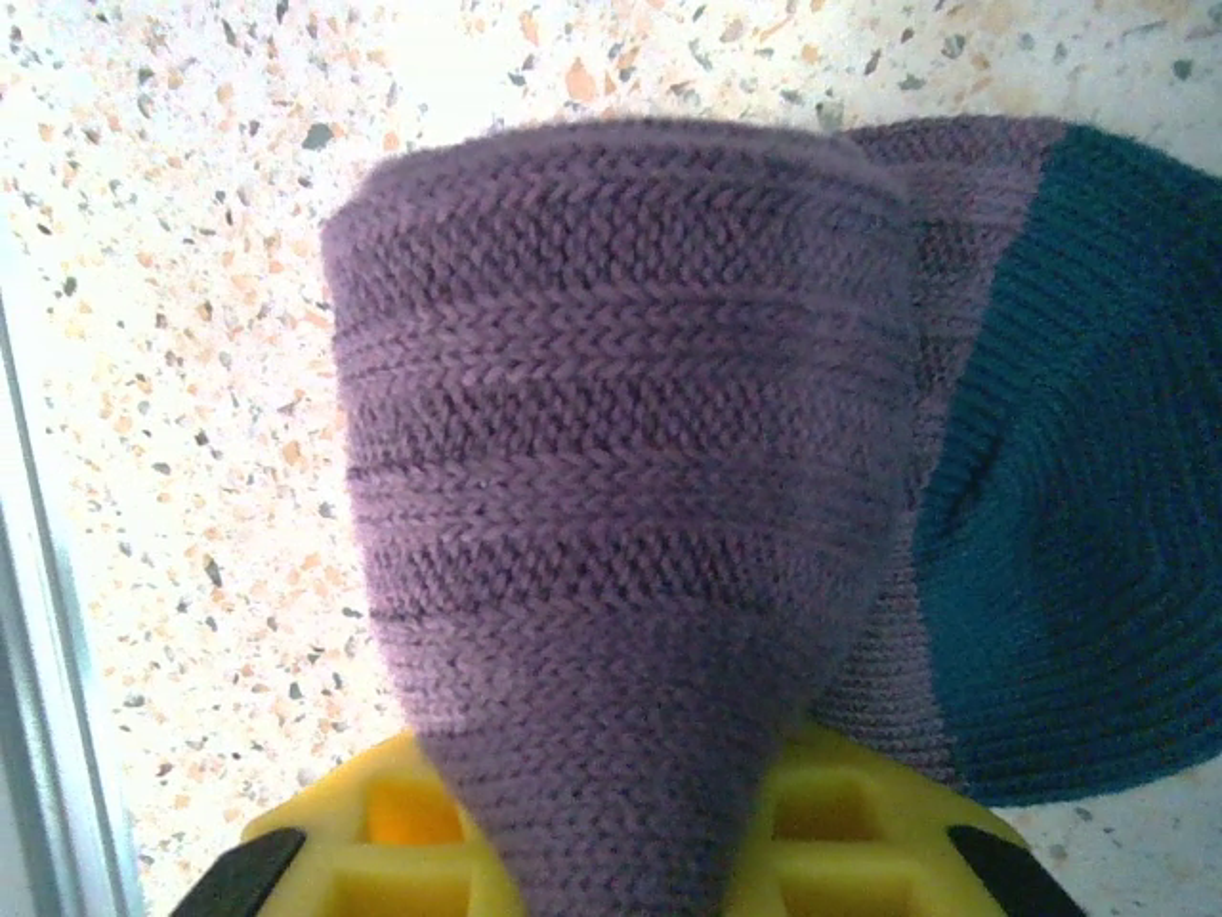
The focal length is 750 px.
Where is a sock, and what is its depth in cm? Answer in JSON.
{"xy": [625, 342], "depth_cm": 5.2}
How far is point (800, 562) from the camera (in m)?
0.06
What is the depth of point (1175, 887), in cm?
9.6
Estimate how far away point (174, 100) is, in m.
0.12
